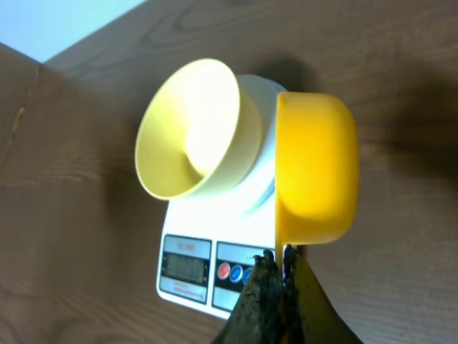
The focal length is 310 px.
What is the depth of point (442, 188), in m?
0.21
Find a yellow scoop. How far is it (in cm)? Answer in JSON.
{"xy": [316, 156], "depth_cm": 10.2}
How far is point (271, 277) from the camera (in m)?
0.08
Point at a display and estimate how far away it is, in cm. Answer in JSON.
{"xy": [184, 267], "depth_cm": 29.1}
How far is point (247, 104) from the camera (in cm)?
23.5
